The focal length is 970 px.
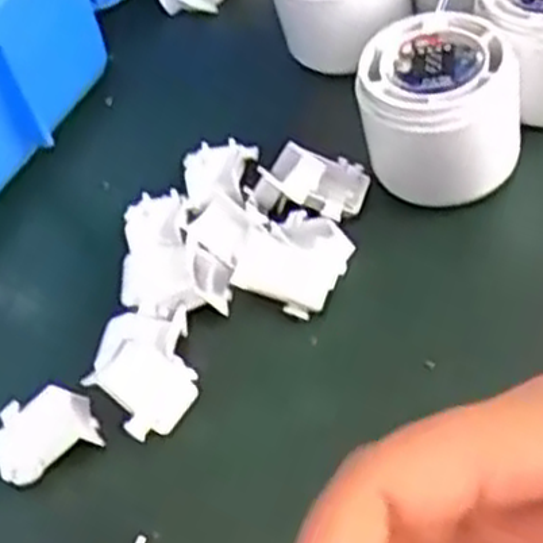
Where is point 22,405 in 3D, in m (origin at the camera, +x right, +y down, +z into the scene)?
(-0.084, 0.046, 0.338)

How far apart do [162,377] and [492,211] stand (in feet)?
0.451

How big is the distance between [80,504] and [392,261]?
0.140 meters

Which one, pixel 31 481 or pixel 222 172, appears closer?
pixel 31 481

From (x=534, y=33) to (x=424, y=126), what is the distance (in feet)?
0.182

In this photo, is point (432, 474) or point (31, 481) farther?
point (31, 481)

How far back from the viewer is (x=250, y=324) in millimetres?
352

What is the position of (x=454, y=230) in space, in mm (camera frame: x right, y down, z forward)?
(70, -16, 365)

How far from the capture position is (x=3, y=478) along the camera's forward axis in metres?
0.327

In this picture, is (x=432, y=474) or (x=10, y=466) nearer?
(x=432, y=474)

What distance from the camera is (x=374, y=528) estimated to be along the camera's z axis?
19.9 cm

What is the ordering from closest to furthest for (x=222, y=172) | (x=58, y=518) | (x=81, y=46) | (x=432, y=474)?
(x=432, y=474), (x=58, y=518), (x=222, y=172), (x=81, y=46)

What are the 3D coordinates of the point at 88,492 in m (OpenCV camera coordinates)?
(-0.059, 0.072, 0.321)

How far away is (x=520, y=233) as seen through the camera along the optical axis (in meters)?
0.359

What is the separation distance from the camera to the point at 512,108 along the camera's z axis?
1.136 ft

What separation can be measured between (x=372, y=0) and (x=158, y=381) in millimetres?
175

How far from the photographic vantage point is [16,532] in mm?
316

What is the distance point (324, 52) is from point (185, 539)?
21.5 centimetres

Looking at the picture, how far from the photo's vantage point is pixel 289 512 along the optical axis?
31.2 cm

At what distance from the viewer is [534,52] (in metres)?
0.347

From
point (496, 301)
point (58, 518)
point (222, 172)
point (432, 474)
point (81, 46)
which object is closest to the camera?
point (432, 474)

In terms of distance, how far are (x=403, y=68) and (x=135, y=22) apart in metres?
0.176

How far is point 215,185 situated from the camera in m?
0.387
